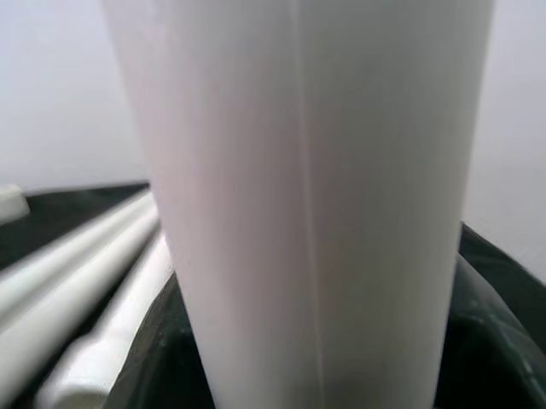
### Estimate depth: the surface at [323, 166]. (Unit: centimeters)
4.8

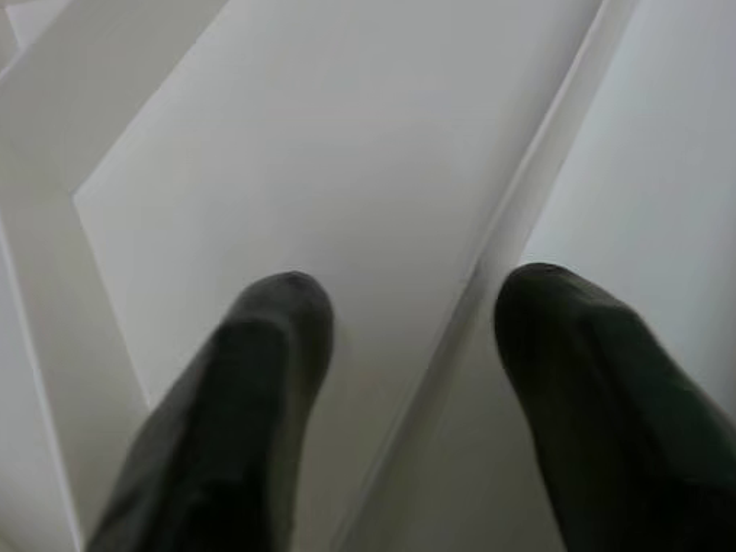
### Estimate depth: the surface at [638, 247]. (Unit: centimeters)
11.7

